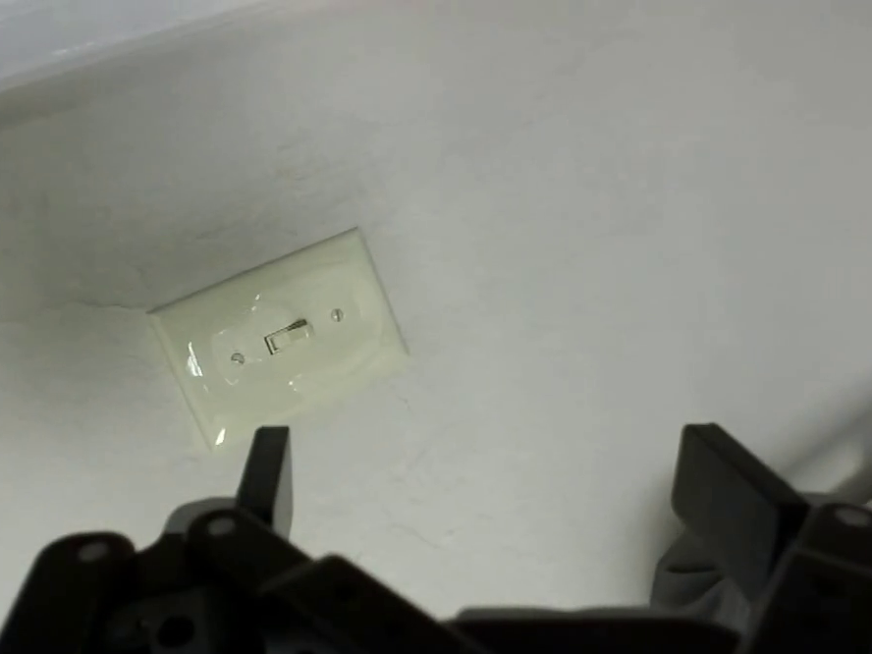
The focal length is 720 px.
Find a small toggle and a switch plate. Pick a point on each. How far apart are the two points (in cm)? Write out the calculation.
Small toggle: at (288, 337), depth ≈ 38.9 cm
Switch plate: at (350, 339), depth ≈ 40.1 cm
Gap in the image plane ≈ 3.3 cm
Depth gap = 40.1 − 38.9 = 1.2 cm
Distance = √(gap in the image plane² + depth gap²) = √(3.3² + 1.2²) = 3.5 cm
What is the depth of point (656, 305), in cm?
47.2
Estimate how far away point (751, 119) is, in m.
0.489
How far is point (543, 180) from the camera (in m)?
0.442
